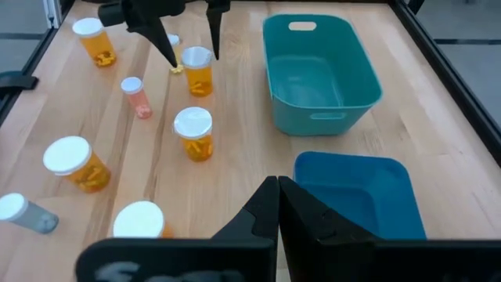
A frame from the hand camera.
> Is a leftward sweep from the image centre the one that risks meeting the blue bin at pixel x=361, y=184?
no
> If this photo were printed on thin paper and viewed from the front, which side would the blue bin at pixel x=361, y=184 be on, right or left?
right
